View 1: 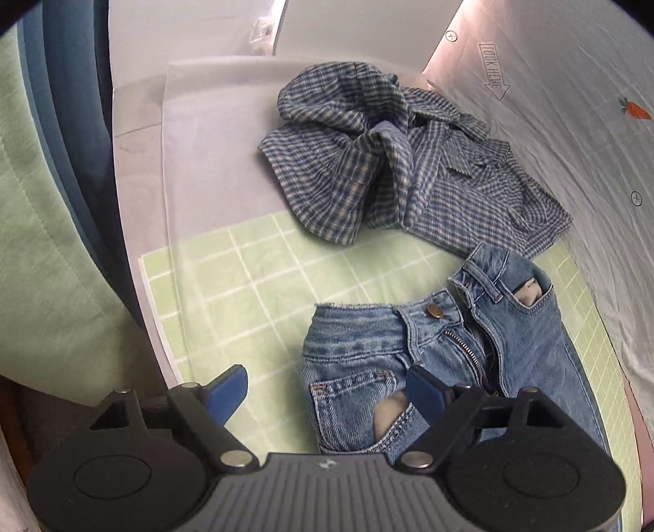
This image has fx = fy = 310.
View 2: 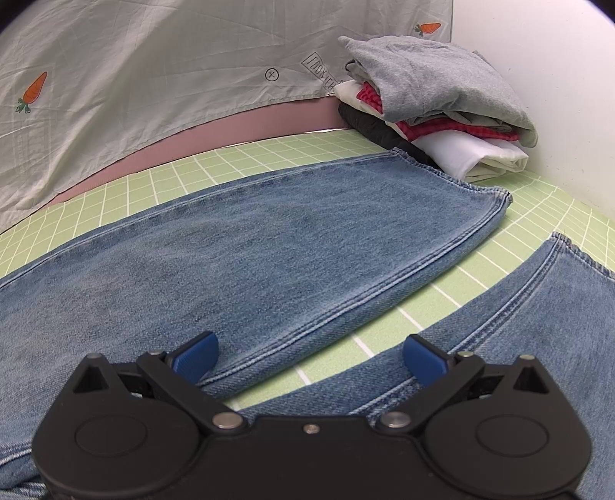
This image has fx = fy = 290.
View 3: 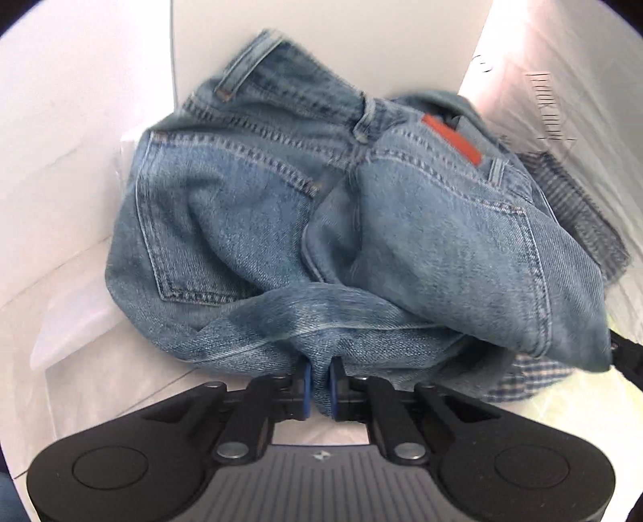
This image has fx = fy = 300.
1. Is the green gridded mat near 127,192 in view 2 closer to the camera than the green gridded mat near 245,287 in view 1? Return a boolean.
False
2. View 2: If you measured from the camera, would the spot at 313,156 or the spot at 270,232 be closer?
The spot at 270,232
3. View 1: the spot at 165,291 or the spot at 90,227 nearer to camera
The spot at 165,291
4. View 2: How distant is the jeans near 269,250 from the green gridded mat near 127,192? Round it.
26 cm
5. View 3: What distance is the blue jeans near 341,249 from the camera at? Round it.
18 cm
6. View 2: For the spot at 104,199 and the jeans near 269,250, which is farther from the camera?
The spot at 104,199
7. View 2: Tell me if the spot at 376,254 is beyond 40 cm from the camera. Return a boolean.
False
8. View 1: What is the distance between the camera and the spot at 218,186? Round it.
29 cm
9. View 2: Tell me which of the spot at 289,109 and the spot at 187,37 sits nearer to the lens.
The spot at 187,37
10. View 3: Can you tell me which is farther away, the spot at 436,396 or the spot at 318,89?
The spot at 318,89
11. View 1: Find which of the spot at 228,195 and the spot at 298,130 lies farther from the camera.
The spot at 298,130
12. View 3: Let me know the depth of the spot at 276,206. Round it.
20 cm
